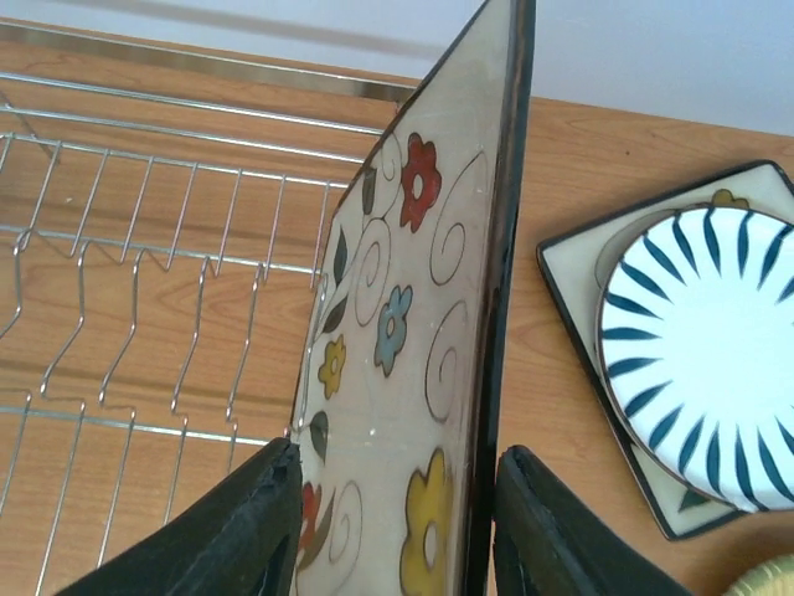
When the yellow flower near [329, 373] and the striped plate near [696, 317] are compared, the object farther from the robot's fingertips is the striped plate.
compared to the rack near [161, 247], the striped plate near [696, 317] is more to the right in this shot.
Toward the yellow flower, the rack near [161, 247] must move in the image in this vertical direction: down.
